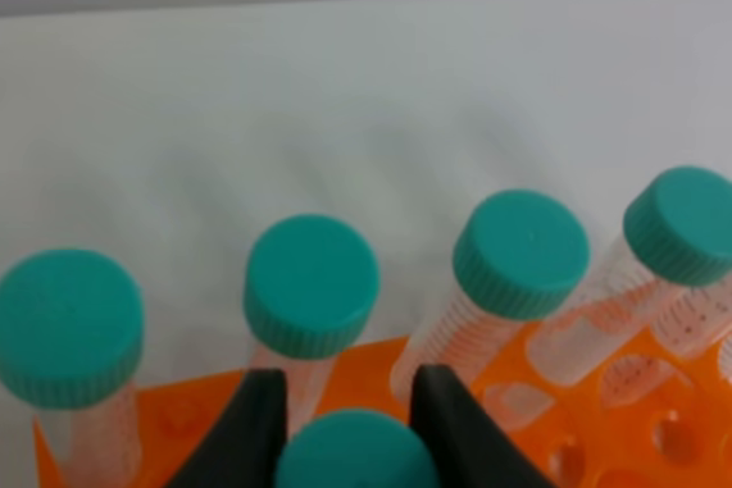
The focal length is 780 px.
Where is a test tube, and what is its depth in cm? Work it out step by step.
Pixel: (357, 477)
Endpoints: (276, 473), (435, 473)
Apparent size = 435 − 276 = 159 px
Real size ≈ 2.0 cm
Distance = focal length × real size ÷ apparent size = 780 × 2.0 ÷ 159 = 9.8 cm
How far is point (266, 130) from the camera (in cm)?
29.4
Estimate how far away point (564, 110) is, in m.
0.330
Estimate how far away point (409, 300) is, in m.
0.263
